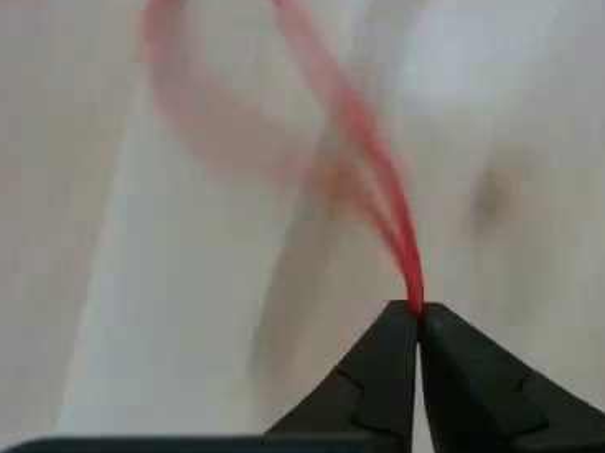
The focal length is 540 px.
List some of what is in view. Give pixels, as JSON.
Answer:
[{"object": "red rubber band", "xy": [269, 88]}]

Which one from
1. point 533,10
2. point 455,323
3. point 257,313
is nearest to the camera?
point 455,323

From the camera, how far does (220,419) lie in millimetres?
151

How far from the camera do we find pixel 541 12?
117 millimetres

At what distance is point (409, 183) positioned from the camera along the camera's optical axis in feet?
0.42

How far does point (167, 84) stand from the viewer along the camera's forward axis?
0.12 m

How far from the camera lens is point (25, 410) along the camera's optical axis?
14.7 centimetres

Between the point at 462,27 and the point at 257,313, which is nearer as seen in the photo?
the point at 462,27

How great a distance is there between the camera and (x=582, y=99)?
124mm

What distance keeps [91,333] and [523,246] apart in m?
0.11

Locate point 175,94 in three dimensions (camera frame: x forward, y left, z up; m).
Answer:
(0.121, 0.027, 0.029)

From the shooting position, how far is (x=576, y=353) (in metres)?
0.15

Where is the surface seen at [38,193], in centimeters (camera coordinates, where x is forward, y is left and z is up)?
(12.7, 5.9, 0.7)

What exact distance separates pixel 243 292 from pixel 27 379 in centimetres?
5.9

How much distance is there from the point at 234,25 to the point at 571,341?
124mm

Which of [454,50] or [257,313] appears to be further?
[257,313]

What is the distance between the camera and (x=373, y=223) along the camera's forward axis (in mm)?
133

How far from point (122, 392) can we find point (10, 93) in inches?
3.07
